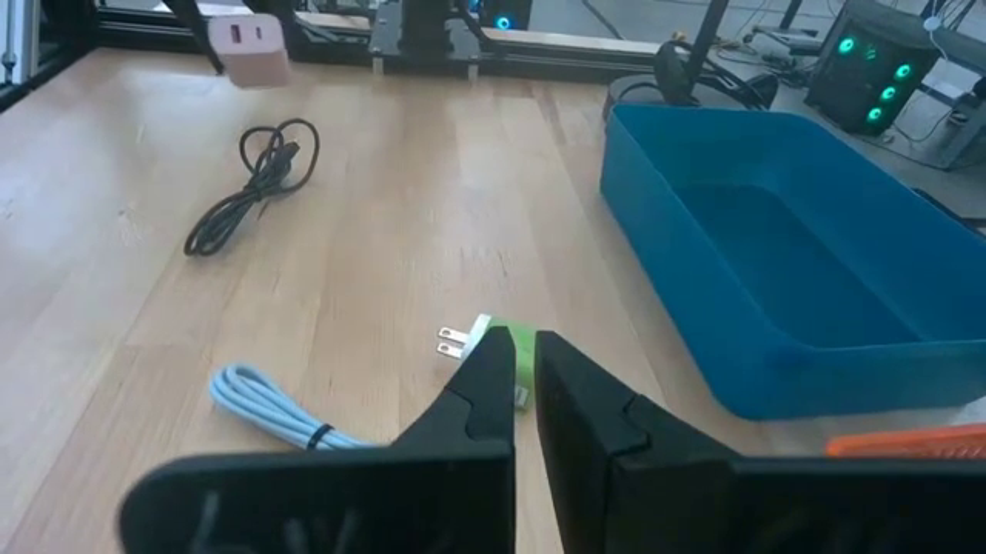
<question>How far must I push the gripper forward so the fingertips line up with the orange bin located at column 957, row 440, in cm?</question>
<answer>7.4 cm.</answer>
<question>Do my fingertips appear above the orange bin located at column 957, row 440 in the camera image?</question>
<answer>Yes.</answer>
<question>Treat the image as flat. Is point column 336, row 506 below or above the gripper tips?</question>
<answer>Below.</answer>
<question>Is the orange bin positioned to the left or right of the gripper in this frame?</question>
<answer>Right.</answer>
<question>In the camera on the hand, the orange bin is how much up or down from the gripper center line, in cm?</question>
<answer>8.2 cm down.</answer>
